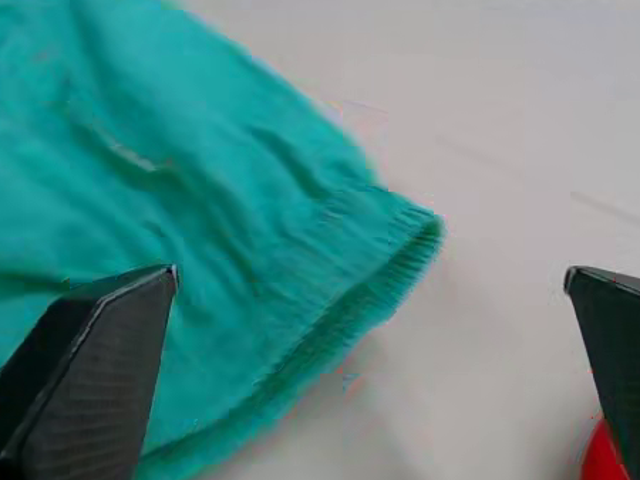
Q: Which sits closer to the camera, the spot at pixel x=154, y=361 or the spot at pixel x=330, y=280, in this frame?
[A] the spot at pixel x=330, y=280
[B] the spot at pixel x=154, y=361
A: B
Q: Give the 3D distance separating the spot at pixel x=162, y=104 and the spot at pixel x=238, y=372.
[A] 1.1 inches
[B] 2.4 inches
[C] 4.9 inches
A: C
Q: Along the viewing direction, how far away is the spot at pixel x=162, y=104?
[A] 8.8 inches
[B] 6.2 inches
A: A
Q: farther from camera: the spot at pixel x=280, y=344 or the spot at pixel x=39, y=39?
[A] the spot at pixel x=39, y=39
[B] the spot at pixel x=280, y=344
A: A
Q: Which of the spot at pixel x=64, y=14 and the spot at pixel x=238, y=372 is at the front, depth-wise?
[A] the spot at pixel x=64, y=14
[B] the spot at pixel x=238, y=372
A: B
Q: Find the real distance, not the image one, between the spot at pixel x=280, y=344 and the spot at pixel x=154, y=361.
[A] 2.1 inches
[B] 4.2 inches
[C] 8.4 inches
A: A
Q: Distance of the spot at pixel x=64, y=14 relative to the spot at pixel x=39, y=39?
[A] 0.9 inches
[B] 1.6 inches
A: A
